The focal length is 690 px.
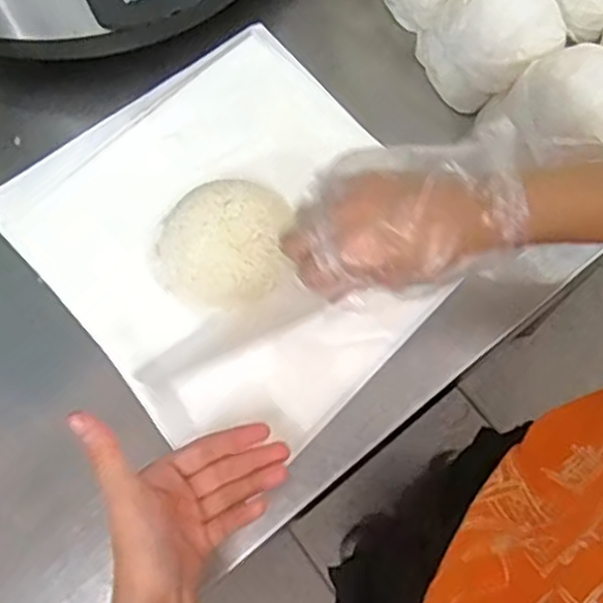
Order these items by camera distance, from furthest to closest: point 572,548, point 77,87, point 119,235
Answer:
point 77,87, point 119,235, point 572,548

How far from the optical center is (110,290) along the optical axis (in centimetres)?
51.5

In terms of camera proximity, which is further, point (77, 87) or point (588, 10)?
point (77, 87)

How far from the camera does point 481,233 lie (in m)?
0.351

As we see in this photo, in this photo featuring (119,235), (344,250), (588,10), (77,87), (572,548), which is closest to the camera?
(572,548)

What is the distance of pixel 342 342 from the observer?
19.03 inches

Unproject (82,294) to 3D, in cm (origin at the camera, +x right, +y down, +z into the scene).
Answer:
(-15.4, -0.7, 50.8)

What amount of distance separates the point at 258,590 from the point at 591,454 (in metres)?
0.970

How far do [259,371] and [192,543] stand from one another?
11.2 centimetres

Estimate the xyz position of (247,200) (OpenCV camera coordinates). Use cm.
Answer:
(-3.7, -7.1, 47.8)

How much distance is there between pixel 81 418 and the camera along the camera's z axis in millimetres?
382

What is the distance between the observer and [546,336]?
1287mm

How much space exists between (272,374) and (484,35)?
278 millimetres

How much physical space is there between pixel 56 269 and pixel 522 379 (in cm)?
99.8

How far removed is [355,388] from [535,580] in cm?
21.2

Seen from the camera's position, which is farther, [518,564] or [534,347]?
[534,347]

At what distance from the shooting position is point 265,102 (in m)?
0.548

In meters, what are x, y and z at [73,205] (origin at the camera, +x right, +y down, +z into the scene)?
(-0.169, -0.074, 0.530)

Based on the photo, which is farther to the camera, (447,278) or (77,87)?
(77,87)

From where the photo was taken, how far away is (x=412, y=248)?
13.93 inches

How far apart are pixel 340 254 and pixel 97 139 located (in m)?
0.284

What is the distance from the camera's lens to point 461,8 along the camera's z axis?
46.1 cm

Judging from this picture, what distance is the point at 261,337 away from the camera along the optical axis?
1.571 ft
